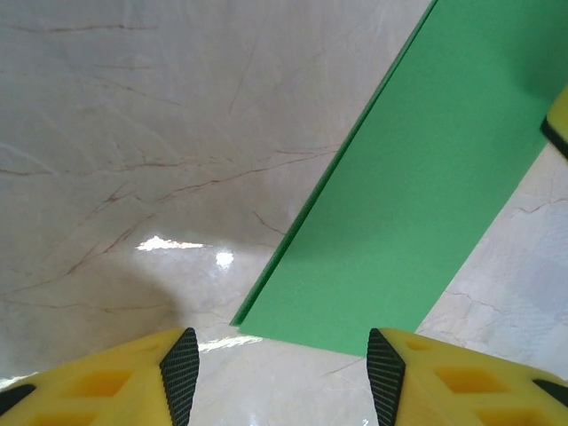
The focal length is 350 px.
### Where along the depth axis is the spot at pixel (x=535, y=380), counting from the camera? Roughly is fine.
About 0.06 metres

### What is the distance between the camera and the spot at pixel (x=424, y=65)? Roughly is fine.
About 0.10 metres

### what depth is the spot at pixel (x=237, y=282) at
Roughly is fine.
About 0.10 metres

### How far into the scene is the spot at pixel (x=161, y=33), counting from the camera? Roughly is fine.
About 0.06 metres

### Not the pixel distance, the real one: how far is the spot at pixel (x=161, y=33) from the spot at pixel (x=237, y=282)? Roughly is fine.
About 0.07 metres

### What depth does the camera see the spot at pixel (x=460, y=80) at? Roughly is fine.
About 0.11 metres

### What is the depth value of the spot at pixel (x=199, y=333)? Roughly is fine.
About 0.10 metres

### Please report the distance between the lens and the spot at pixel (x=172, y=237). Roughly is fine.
About 0.08 metres

